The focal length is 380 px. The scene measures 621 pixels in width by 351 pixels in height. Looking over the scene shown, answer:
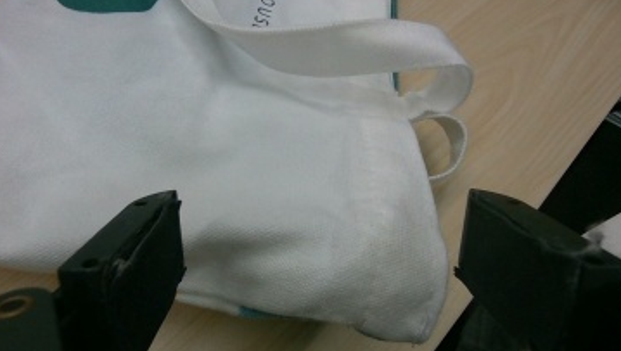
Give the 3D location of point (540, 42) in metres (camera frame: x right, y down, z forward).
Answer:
(0.164, -0.095, 0.276)

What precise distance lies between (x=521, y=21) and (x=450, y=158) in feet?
0.485

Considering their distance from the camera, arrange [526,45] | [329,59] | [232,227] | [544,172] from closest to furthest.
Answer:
[232,227], [329,59], [544,172], [526,45]

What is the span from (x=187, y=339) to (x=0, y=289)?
0.082m

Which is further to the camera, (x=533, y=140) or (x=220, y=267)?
(x=533, y=140)

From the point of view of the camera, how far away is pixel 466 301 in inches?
7.15

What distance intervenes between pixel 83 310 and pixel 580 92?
0.300 m

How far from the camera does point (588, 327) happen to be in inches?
2.67

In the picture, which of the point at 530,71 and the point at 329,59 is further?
the point at 530,71

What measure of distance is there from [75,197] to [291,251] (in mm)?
97

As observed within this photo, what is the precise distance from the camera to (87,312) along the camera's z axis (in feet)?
0.204

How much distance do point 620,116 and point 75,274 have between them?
0.313 metres

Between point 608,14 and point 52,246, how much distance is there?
397 mm

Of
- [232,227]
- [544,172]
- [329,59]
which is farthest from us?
[544,172]

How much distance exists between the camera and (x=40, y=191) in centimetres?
15.5

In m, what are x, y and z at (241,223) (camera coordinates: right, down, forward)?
(-0.026, 0.018, 0.138)

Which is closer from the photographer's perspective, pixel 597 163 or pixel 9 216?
pixel 9 216

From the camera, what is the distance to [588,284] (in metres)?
0.066

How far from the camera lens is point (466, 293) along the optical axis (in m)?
0.184

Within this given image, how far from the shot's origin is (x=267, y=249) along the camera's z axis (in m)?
0.138

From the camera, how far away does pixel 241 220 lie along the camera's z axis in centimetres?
14.0

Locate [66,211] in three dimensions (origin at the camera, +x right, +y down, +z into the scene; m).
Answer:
(-0.101, 0.015, 0.149)

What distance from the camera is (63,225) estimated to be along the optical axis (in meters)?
0.144
